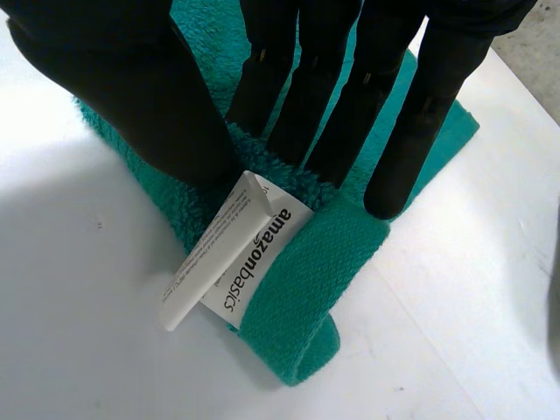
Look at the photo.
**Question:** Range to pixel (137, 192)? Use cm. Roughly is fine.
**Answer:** 13cm, roughly.

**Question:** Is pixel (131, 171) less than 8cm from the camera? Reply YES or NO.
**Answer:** NO

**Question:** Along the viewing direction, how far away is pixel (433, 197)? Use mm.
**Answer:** It's roughly 228mm from the lens.

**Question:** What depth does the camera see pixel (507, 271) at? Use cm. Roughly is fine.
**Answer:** It's roughly 23cm from the lens.

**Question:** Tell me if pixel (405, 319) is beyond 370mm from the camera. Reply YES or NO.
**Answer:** NO

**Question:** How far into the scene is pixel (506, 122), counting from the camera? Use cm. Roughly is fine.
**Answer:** Its depth is about 38cm.

